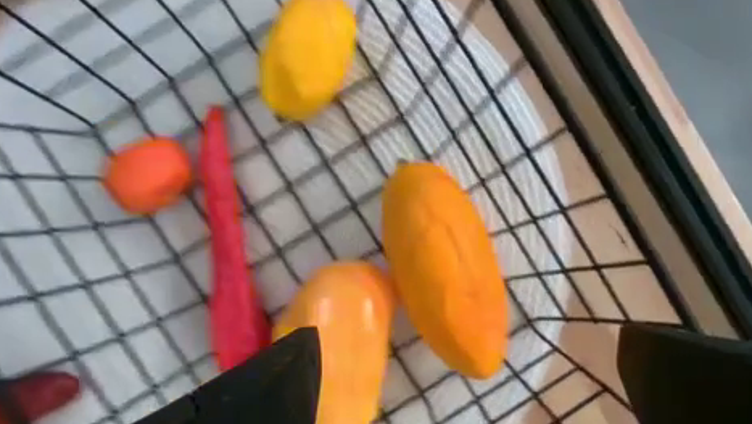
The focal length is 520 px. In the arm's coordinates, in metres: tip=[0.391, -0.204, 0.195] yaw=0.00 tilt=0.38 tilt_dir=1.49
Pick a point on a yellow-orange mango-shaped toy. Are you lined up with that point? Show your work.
Yellow-orange mango-shaped toy: at (440, 253)
Spot straight below the gripper: (432, 303)
Offset right in the image ≈ 0.003 m
Offset up in the image ≈ 0.024 m
Image right, in the arm's axes = (cos(yaw), sin(yaw)) = (cos(0.00), sin(0.00)) = (1.000, 0.000)
Image up, in the arm's axes = (-sin(yaw), cos(yaw)) = (0.000, 1.000)
Move = offset right · image right + offset up · image up = 0.003 · (1.000, 0.000) + 0.024 · (0.000, 1.000) = (0.003, 0.024) m
New position = tip + move = (0.391, -0.204) + (0.003, 0.024) = (0.394, -0.180) m
Distance to move = √(0.003² + 0.024²) = 0.024 m
Lined up (within 0.02 m)? 0.024 ≥ 0.02, so no
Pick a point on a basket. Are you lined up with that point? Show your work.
Basket: at (433, 105)
Spot straight below the gripper: (432, 303)
Offset right in the image ≈ 0.003 m
Offset up in the image ≈ 0.114 m
Image right, in the arm's axes = (cos(yaw), sin(yaw)) = (cos(0.00), sin(0.00)) = (1.000, 0.000)
Image up, in the arm's axes = (-sin(yaw), cos(yaw)) = (0.000, 1.000)
Move = offset right · image right + offset up · image up = 0.003 · (1.000, 0.000) + 0.114 · (0.000, 1.000) = (0.003, 0.114) m
New position = tip + move = (0.391, -0.204) + (0.003, 0.114) = (0.394, -0.090) m
Distance to move = √(0.003² + 0.114²) = 0.114 m
Lined up (within 0.02 m)? 0.114 ≥ 0.02, so no
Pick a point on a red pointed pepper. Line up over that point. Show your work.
Red pointed pepper: at (240, 328)
Spot straight below the gripper: (432, 303)
Offset right in the image ≈ -0.102 m
Offset up in the image ≈ -0.015 m
Image right, in the arm's axes = (cos(yaw), sin(yaw)) = (cos(0.00), sin(0.00)) = (1.000, 0.000)
Image up, in the arm's axes = (-sin(yaw), cos(yaw)) = (0.000, 1.000)
Move = offset right · image right + offset up · image up = -0.102 · (1.000, 0.000) + (-0.015) · (0.000, 1.000) = (-0.102, -0.015) m
New position = tip + move = (0.391, -0.204) + (-0.102, -0.015) = (0.289, -0.219) m
Distance to move = √((-0.102)² + (-0.015)²) = 0.103 m
Lined up already (within 0.02 m)? 0.103 ≥ 0.02, so no
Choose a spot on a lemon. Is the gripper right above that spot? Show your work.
Lemon: at (311, 41)
Spot straight below the gripper: (432, 303)
Offset right in the image ≈ -0.061 m
Offset up in the image ≈ 0.130 m
Image right, in the arm's axes = (cos(yaw), sin(yaw)) = (cos(0.00), sin(0.00)) = (1.000, 0.000)
Image up, in the arm's axes = (-sin(yaw), cos(yaw)) = (0.000, 1.000)
Move = offset right · image right + offset up · image up = -0.061 · (1.000, 0.000) + 0.130 · (0.000, 1.000) = (-0.061, 0.130) m
New position = tip + move = (0.391, -0.204) + (-0.061, 0.130) = (0.330, -0.074) m
Distance to move = √((-0.061)² + 0.130²) = 0.144 m
Lined up (within 0.02 m)? 0.144 ≥ 0.02, so no
